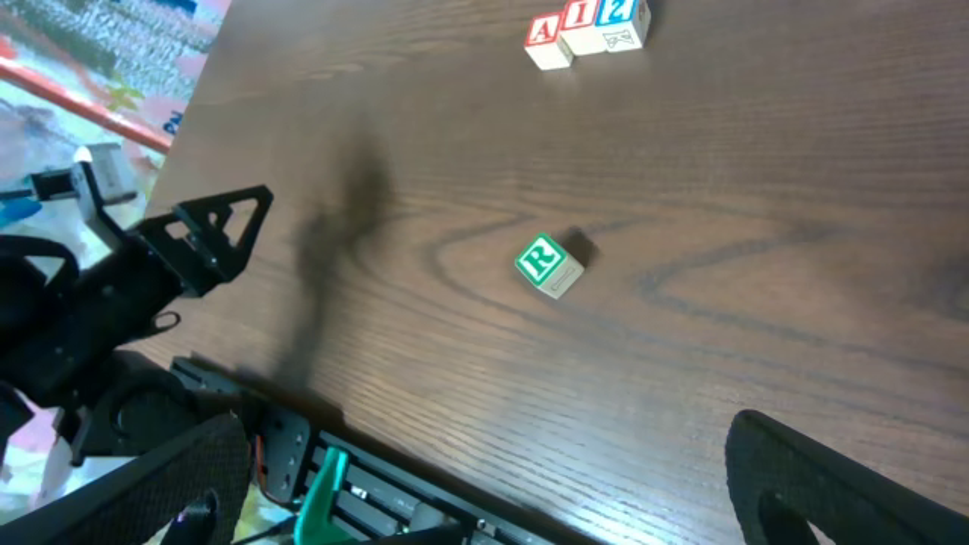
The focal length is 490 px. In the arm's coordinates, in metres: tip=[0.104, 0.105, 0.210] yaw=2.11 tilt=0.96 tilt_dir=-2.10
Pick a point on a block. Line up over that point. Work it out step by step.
Block: pixel (550, 267)
Spot straight below the gripper: (713, 457)
Offset right in the image ~ -0.076 m
Offset up in the image ~ 0.118 m
Image right, in the arm's axes = (cos(yaw), sin(yaw)) = (cos(2.11), sin(2.11)) = (-0.513, 0.858)
Image up, in the arm's axes = (-sin(yaw), cos(yaw)) = (-0.858, -0.513)
Move = offset right * image right + offset up * image up = -0.076 * (-0.513, 0.858) + 0.118 * (-0.858, -0.513) = (-0.062, -0.126) m
Target = tip + move = (0.104, 0.105) + (-0.062, -0.126) = (0.042, -0.021) m
Length of the move = sqrt((-0.062)**2 + (-0.126)**2) = 0.140 m
Already lined up (within 0.02 m)? 0.140 >= 0.02, so no
